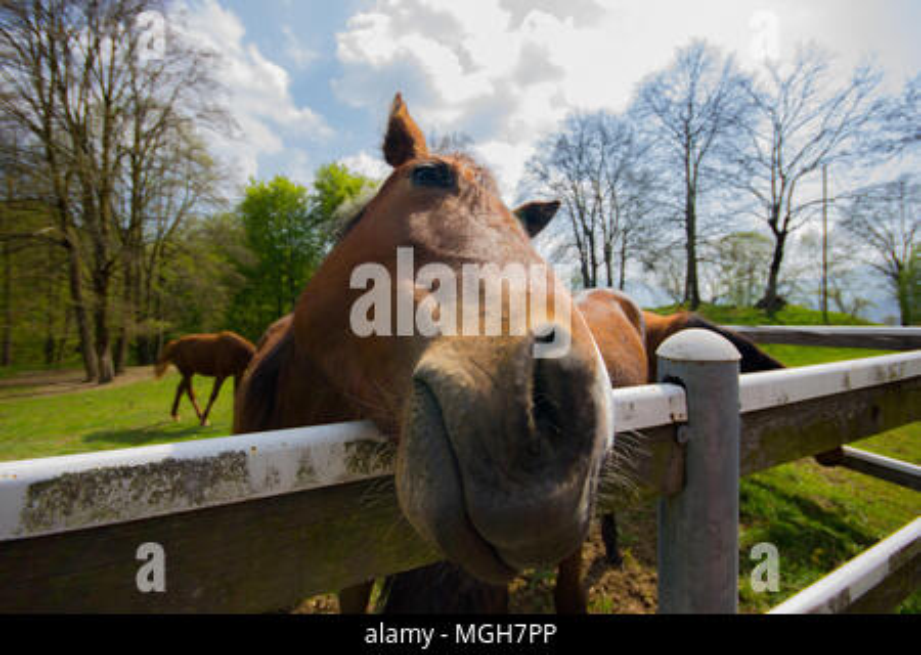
The direct distance between pixel (x=260, y=551) and the horse @ (x=443, y=381) works out to 26.0 cm.
Of pixel (x=260, y=551) and the metal fence post @ (x=705, y=479), the shallower in depth is pixel (x=260, y=551).
Measured from the camera, the horse @ (x=443, y=381) is 53.5 cm away.
